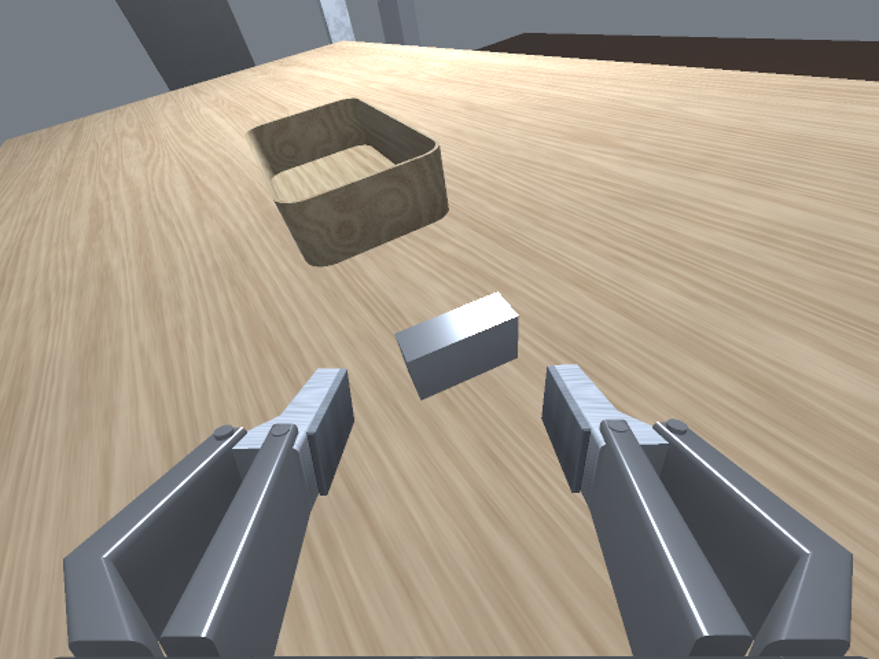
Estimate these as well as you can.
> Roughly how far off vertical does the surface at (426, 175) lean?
0 deg.
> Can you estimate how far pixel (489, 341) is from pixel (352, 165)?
14.3 in.
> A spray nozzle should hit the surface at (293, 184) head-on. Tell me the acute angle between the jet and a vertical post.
0 deg.
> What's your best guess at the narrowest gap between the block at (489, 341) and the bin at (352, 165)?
5.6 in.
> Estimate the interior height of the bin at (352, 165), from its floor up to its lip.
2.2 in.
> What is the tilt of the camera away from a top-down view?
44 deg.
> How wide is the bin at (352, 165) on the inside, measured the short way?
5.5 in.
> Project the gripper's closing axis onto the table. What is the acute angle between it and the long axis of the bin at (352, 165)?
62 deg.
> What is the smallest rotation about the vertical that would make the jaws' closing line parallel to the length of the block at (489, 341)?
22 deg.
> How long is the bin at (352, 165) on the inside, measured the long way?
9.9 in.
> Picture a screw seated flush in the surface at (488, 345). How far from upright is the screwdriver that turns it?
90 deg.
